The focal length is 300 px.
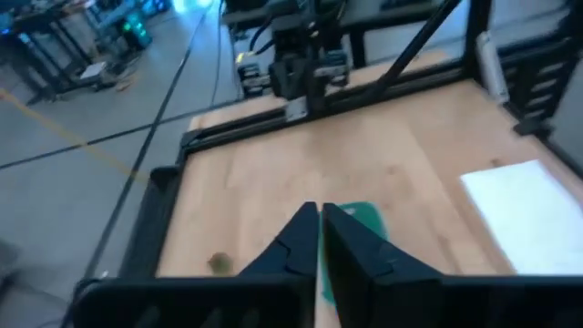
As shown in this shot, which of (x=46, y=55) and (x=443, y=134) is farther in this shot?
(x=46, y=55)

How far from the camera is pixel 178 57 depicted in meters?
3.967

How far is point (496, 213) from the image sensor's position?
0.442 meters

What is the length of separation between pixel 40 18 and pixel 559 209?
482.9 cm

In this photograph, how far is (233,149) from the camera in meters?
0.740

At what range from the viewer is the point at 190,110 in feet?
9.347

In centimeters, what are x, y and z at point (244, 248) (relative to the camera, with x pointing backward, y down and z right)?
(-52.6, 14.5, -8.8)

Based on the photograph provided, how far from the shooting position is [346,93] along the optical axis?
0.751m

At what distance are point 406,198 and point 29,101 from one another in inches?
223.46

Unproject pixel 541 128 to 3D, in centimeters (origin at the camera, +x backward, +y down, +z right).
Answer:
(-53.3, -6.9, 45.2)

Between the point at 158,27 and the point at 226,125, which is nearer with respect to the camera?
the point at 226,125

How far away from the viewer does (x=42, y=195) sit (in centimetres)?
248.6

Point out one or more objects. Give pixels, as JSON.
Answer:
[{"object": "tupperware", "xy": [366, 219]}]

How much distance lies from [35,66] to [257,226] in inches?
181.93

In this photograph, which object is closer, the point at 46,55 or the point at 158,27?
the point at 46,55

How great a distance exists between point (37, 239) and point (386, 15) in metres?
2.639

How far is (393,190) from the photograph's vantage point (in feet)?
1.734

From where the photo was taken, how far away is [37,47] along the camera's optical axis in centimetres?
362.0
